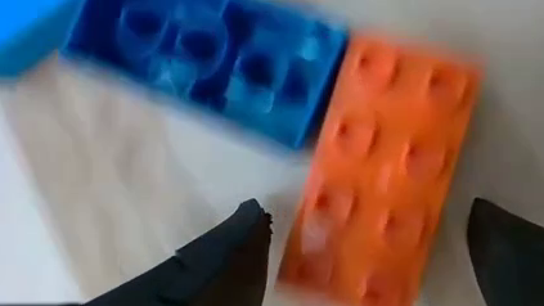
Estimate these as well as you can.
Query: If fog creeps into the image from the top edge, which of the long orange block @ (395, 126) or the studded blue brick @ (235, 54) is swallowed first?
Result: the studded blue brick
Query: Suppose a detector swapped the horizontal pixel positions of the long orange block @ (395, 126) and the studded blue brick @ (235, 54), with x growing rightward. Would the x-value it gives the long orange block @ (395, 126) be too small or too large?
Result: too small
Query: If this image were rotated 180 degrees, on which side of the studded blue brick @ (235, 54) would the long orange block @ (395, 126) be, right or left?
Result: left
